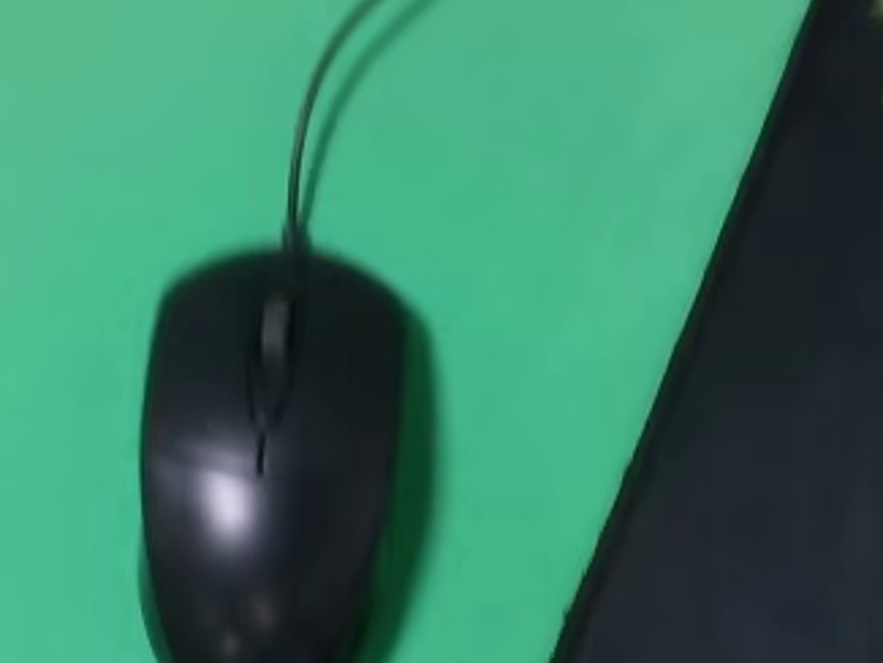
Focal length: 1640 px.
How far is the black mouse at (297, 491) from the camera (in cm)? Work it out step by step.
True span ~ 5.5 cm
Endpoints: (142, 475), (393, 501)
Span in pixels = sqrt((393 - 142)**2 + (501 - 475)**2) = 252 px
Depth = focal length * true span / span in pixels = 1640 * 5.5 / 252 = 35.8 cm
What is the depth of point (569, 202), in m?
0.397
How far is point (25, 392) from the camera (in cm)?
39.7
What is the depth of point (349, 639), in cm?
35.9
